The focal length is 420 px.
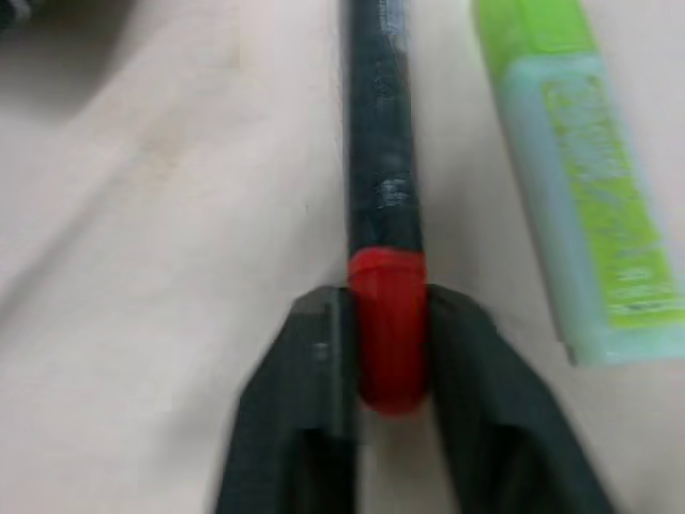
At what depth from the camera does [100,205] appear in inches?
4.18

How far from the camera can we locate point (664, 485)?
3.22 inches

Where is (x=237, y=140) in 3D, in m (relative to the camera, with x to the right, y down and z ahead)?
(-0.027, -0.031, 0.111)

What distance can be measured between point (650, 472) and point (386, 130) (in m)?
0.089

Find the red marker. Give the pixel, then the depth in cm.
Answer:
(381, 161), 9.5 cm

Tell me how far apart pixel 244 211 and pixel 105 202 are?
3.6 centimetres

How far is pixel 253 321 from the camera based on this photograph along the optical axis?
0.096 m

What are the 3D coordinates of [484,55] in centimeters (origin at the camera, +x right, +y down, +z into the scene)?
(4.0, -5.6, 11.6)

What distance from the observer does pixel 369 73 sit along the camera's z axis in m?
0.102

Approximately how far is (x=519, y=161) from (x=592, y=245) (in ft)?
0.089

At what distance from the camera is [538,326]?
3.76 inches

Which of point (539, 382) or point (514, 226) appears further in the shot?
point (514, 226)

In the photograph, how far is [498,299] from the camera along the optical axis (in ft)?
0.322

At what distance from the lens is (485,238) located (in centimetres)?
10.2

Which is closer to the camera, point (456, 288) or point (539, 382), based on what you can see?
point (539, 382)

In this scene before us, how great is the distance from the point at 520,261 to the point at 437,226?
0.84 inches

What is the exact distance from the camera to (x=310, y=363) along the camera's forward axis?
0.067m

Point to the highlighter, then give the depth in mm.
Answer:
(578, 181), 95 mm
